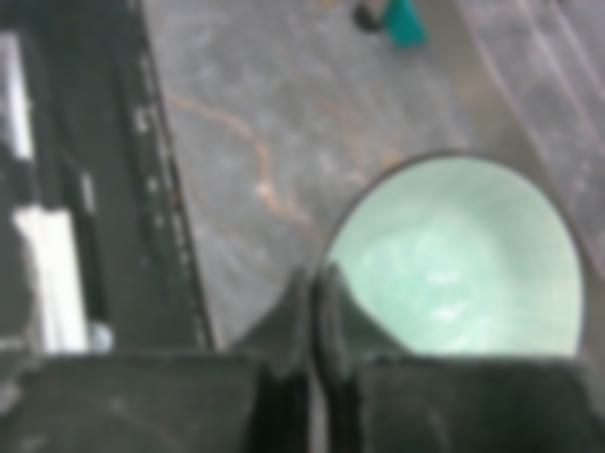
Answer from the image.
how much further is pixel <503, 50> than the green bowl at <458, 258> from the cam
Roughly 199 mm.

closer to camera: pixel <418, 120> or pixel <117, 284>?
Closer: pixel <117, 284>

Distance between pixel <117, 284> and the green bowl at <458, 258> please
About 155 mm apart.

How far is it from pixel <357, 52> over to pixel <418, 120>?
Roughly 66 mm.

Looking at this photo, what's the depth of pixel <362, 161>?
274 mm or so.

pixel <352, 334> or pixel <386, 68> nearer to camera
It's pixel <352, 334>.

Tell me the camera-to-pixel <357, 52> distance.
Maybe 304 mm.

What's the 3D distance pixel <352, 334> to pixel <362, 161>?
Straight line: 201 mm.

